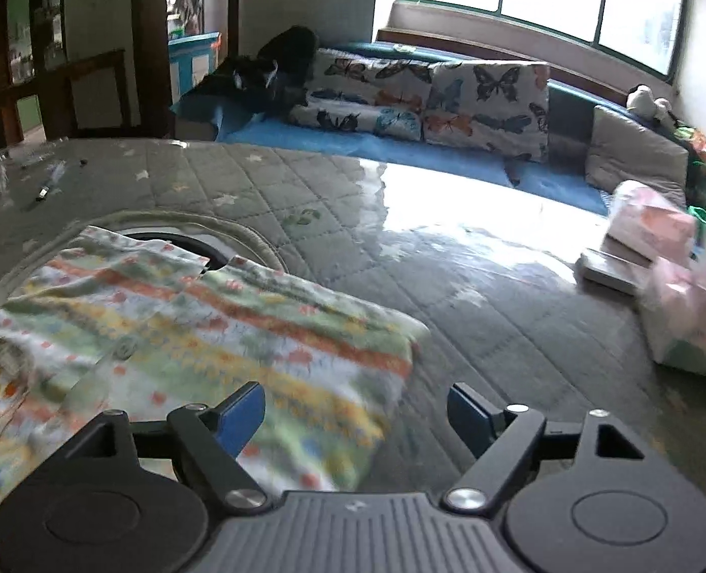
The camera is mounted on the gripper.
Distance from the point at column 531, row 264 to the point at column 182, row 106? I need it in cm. A string stretched from the point at column 182, row 106 to the point at column 531, row 264 would measure 140.6 cm.
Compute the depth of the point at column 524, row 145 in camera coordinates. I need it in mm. From the lens, the point at column 524, row 145 is about 1474 mm away.
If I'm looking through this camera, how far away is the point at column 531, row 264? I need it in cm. Relative to the camera, the point at column 531, row 264 sits at a depth of 30.3 cm.
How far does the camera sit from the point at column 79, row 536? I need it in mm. The estimated depth of the point at column 79, row 536 from the camera is 36 mm.
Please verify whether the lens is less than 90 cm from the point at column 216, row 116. No
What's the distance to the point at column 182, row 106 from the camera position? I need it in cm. The point at column 182, row 106 appears at a camera distance of 123.1 cm.
